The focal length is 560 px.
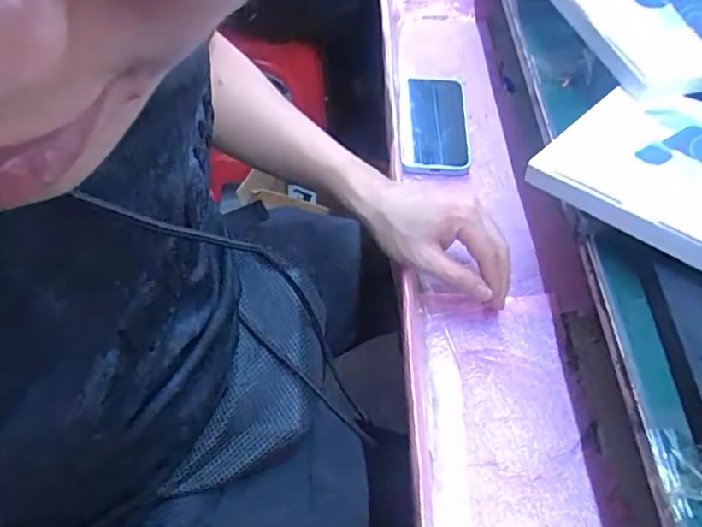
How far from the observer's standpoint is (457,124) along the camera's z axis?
66.7 cm

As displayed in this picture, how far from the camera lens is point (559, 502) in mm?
422

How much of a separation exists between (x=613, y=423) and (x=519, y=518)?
0.115 meters

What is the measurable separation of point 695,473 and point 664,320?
0.342 ft

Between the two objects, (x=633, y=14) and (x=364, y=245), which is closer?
(x=633, y=14)

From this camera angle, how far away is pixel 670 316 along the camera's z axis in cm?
39.1

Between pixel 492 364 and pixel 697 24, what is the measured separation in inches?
14.74

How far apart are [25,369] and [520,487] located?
355mm

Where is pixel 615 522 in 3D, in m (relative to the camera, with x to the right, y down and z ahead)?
(0.195, 0.191, 0.417)

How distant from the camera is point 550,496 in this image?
1.393 ft

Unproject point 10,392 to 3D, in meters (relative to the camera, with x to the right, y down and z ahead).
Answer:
(-0.130, 0.049, 0.215)

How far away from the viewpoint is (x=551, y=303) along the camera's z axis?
0.526 meters

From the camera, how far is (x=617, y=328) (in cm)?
41.2

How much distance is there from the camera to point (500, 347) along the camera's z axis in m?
0.504

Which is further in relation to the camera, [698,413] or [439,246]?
[439,246]

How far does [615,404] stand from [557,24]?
15.73 inches

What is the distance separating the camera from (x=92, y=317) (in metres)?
0.253

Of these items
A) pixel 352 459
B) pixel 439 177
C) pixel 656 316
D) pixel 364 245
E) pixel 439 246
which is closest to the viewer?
pixel 656 316

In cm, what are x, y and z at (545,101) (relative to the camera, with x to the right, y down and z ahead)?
(19.3, -16.1, 55.9)

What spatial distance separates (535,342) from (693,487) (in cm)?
18.3

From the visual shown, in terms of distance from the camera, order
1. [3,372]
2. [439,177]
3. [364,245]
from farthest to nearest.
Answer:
1. [364,245]
2. [439,177]
3. [3,372]

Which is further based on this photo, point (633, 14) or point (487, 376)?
point (633, 14)

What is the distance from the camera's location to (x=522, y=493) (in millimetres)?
426
